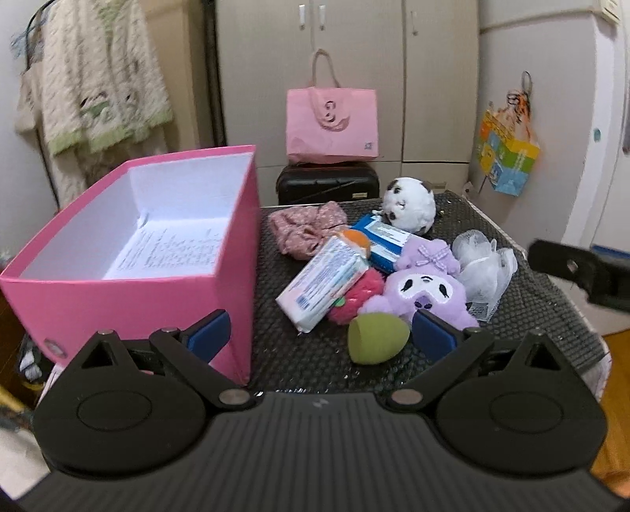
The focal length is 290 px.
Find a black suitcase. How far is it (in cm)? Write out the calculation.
Pixel: (302, 184)
Edges: (276, 185), (378, 180)
Apparent size = sqrt((378 - 276)**2 + (185 - 180)**2) = 102 px
Real size ~ 34.7 cm
Depth = focal length * real size / apparent size = 290 * 34.7 / 102 = 98.7 cm
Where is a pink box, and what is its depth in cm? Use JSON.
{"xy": [158, 246], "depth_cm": 36.1}
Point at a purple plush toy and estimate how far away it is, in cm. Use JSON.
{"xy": [434, 256], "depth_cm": 25.8}
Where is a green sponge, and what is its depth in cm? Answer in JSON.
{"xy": [377, 336], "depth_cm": 20.5}
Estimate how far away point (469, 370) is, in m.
0.07
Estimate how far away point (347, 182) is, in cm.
95.4
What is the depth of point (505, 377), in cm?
5.9
